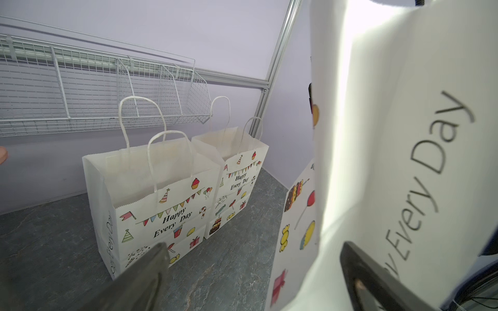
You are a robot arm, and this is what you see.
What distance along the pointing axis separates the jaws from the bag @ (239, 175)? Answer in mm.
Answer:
About 381 millimetres along the axis.
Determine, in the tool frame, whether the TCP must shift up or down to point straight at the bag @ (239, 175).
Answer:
Move the gripper down.
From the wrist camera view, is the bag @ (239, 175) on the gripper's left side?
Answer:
yes
